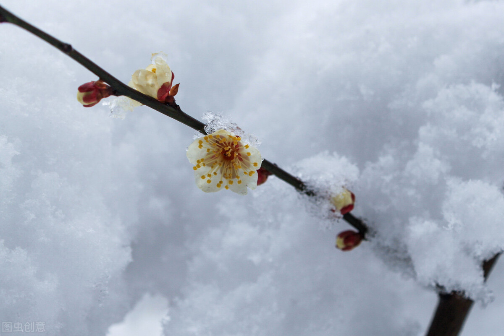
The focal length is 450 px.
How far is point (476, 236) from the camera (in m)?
0.177
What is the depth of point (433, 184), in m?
0.194
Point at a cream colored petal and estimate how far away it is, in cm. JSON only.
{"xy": [162, 72], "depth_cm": 13.9}
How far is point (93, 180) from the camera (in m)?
0.199
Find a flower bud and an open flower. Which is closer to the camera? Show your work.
Flower bud: at (93, 93), depth ≈ 13.4 cm
Open flower: at (224, 162), depth ≈ 16.2 cm
Depths: 13.4 < 16.2
Answer: flower bud
